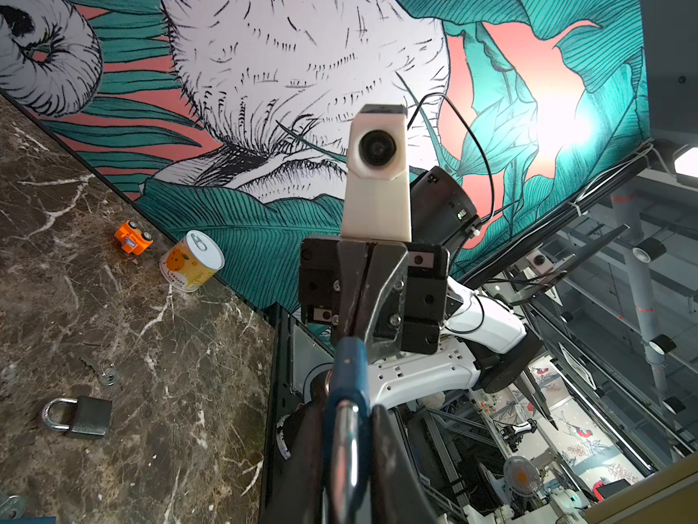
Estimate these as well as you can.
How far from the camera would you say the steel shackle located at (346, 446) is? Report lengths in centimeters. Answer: 7.3cm
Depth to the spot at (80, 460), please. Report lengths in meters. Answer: 0.257m
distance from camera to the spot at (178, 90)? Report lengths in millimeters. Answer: 497mm
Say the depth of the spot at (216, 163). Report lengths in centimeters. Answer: 56.0cm
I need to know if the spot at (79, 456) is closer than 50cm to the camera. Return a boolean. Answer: true
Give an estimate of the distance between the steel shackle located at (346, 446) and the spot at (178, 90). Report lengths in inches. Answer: 24.0in
